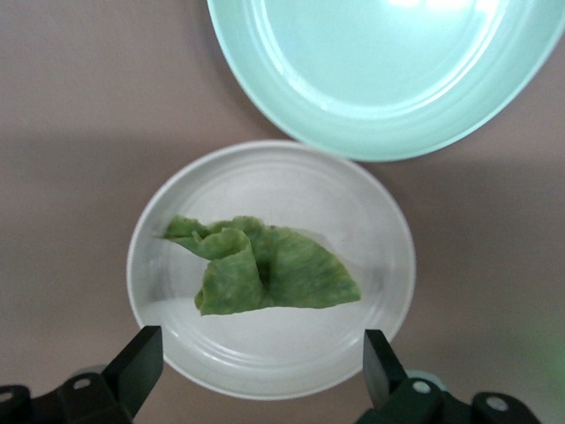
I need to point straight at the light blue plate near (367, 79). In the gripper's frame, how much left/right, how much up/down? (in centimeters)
6.0 cm to the right, 14.0 cm up

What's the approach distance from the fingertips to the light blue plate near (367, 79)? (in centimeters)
around 5.5 cm

